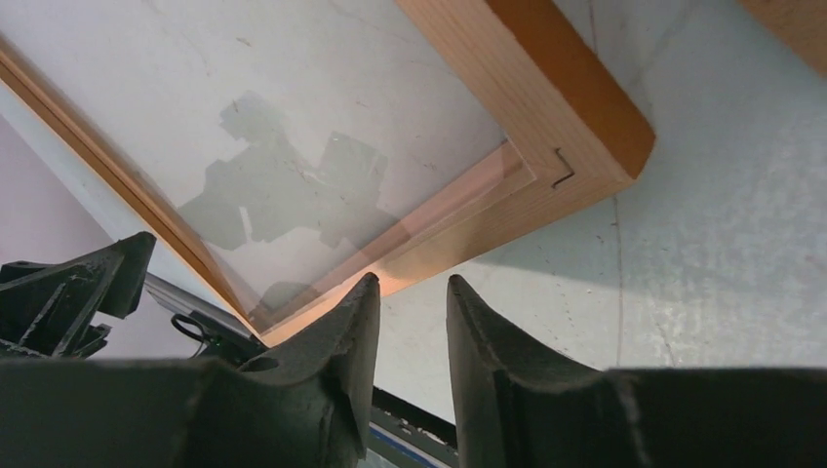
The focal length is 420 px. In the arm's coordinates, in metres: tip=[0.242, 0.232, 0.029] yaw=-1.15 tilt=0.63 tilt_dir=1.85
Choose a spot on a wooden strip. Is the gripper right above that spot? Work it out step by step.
Wooden strip: pixel (805, 21)
Where the gripper would land: (412, 281)
Offset right in the image ~ 0.063 m
Offset up in the image ~ 0.097 m
Image right, in the arm's axes = (cos(yaw), sin(yaw)) = (cos(-1.15), sin(-1.15)) = (0.408, -0.913)
Image up, in the arm's axes = (-sin(yaw), cos(yaw)) = (0.913, 0.408)
Move = offset right * image right + offset up * image up = 0.063 * (0.408, -0.913) + 0.097 * (0.913, 0.408) = (0.114, -0.018) m
Goal = tip + move = (0.242, 0.232) + (0.114, -0.018) = (0.356, 0.214) m
Length of the move = sqrt(0.114**2 + (-0.018)**2) = 0.115 m
Lined up (within 0.02 m)? 0.115 >= 0.02, so no
